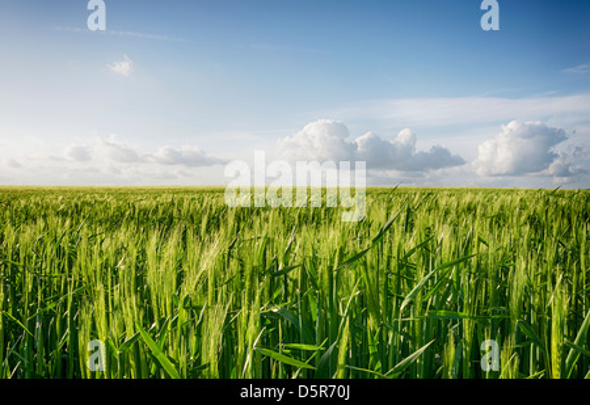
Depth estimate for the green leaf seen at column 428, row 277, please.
92.6 centimeters
